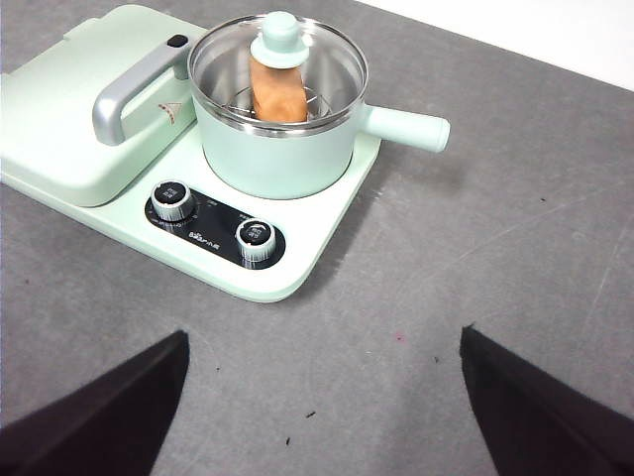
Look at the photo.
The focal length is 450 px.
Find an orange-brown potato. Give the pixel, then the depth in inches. column 277, row 94, 15.5 inches
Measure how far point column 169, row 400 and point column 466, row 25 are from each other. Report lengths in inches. roughly 29.9 inches
